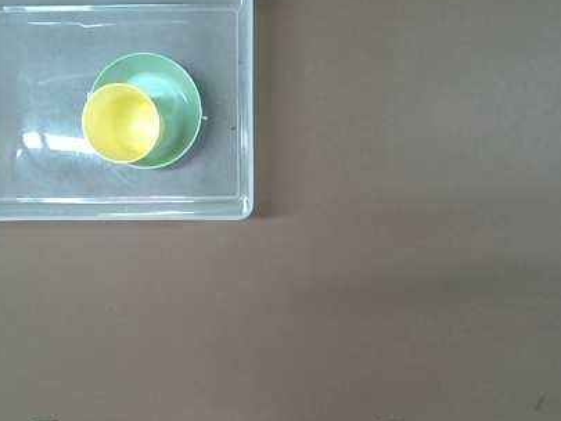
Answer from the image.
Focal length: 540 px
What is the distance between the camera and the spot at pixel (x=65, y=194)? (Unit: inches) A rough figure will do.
Around 24 in.
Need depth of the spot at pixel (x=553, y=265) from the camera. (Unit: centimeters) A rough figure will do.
Looks like 65 cm.
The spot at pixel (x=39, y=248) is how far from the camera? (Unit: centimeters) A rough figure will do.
61 cm.
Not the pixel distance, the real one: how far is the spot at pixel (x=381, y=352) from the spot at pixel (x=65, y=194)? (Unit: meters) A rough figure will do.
It's about 0.42 m.
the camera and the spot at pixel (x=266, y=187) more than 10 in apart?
yes
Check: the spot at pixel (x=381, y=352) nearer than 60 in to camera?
yes
